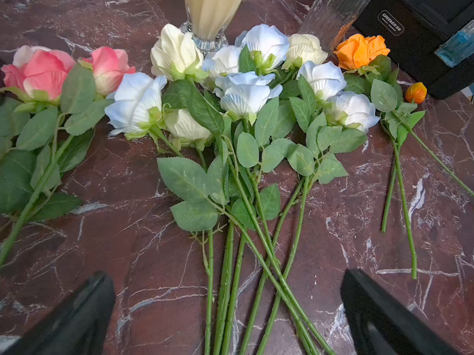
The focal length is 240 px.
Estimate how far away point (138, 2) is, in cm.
41.4
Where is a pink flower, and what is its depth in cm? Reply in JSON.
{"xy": [40, 68], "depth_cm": 25.9}
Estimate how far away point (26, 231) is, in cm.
23.4
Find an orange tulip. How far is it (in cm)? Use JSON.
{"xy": [356, 52], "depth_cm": 45.1}
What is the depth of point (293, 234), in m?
0.306
